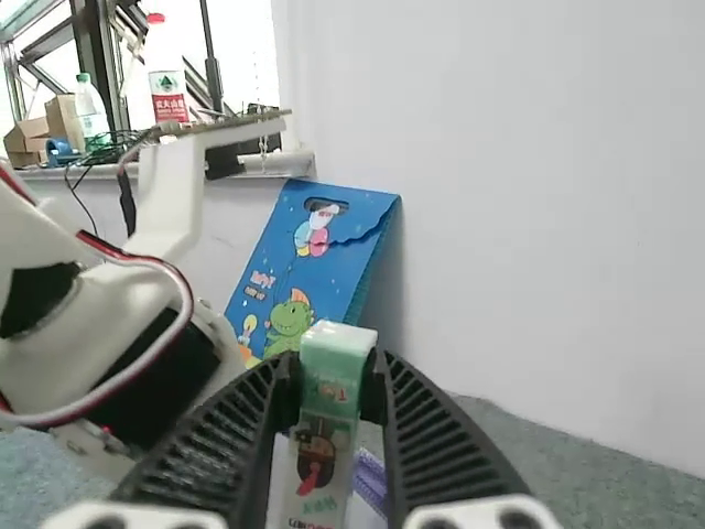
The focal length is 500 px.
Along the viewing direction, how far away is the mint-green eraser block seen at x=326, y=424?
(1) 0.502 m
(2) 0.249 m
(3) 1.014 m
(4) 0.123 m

4

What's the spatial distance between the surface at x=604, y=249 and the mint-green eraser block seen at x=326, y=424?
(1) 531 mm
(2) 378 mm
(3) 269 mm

2

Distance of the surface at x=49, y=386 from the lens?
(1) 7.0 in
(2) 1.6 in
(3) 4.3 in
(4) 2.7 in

3

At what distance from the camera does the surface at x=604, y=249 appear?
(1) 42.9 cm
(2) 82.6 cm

1

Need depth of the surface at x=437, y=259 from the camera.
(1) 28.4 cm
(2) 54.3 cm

2

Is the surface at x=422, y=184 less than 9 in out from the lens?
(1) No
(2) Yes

1

